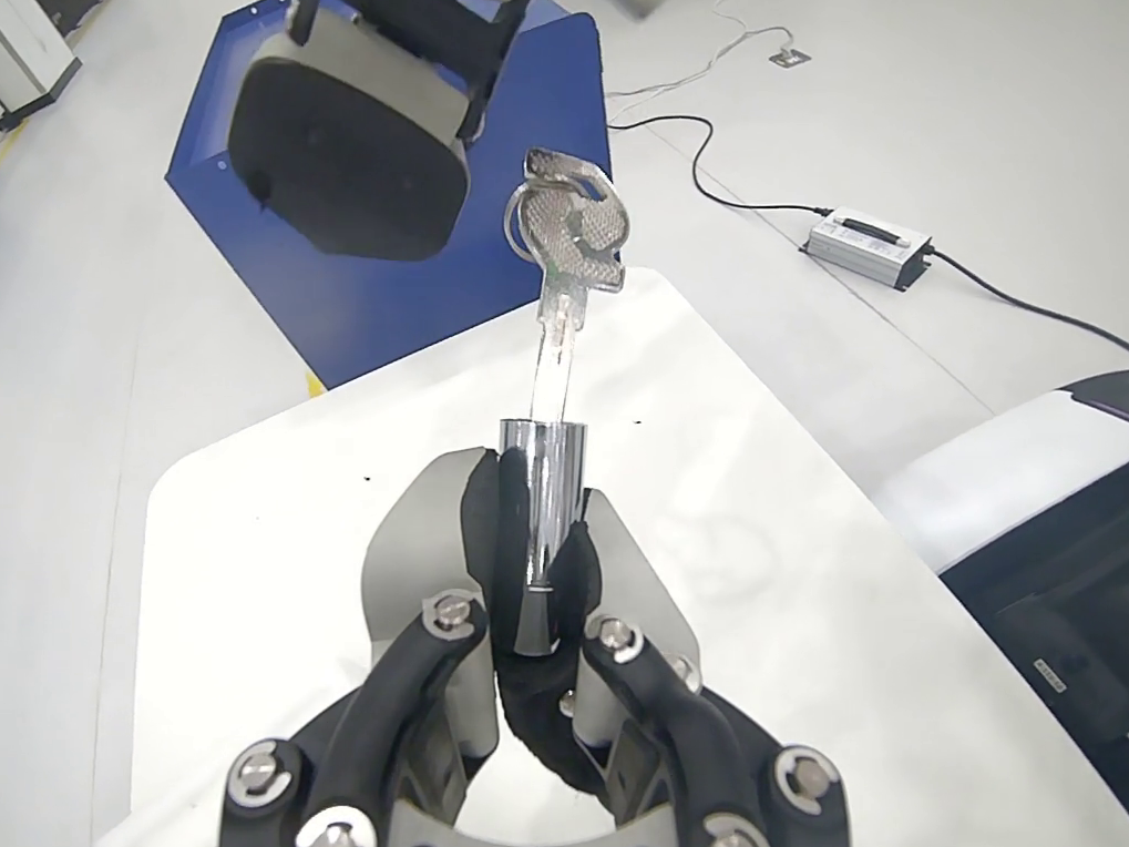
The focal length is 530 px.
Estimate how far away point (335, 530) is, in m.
0.478
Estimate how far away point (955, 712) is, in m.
0.304
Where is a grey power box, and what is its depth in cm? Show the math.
Location: (889, 253)
Edge pixels: (816, 225), (926, 267)
Size in the image = √((926 - 816)² + (267 - 225)²) = 118 px
Actual size ≈ 28.4 cm
Depth = focal length · actual size / size in the image = 530 · 28.4 / 118 = 127.6 cm
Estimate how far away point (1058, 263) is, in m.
1.209
